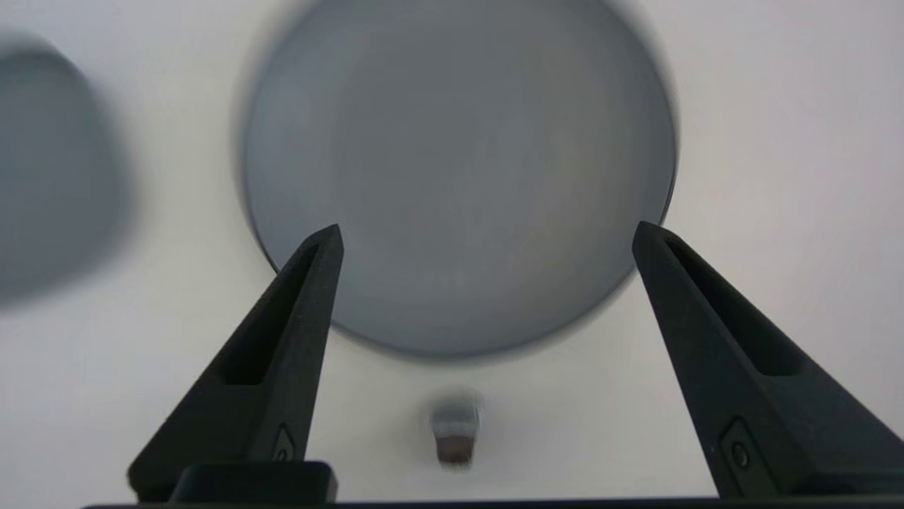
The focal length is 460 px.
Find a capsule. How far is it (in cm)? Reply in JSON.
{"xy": [455, 430], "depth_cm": 23.4}
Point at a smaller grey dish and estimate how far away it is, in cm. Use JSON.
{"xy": [50, 170], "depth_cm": 26.7}
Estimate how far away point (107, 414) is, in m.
0.253
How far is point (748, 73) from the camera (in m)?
0.260
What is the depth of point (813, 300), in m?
0.244
